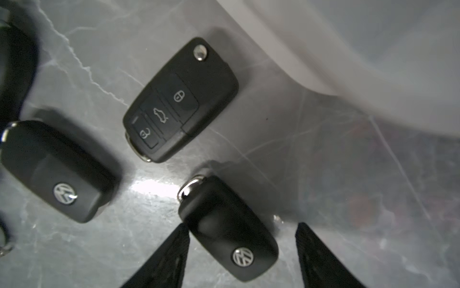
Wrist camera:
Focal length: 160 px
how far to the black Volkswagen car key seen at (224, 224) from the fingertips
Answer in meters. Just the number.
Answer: 0.012
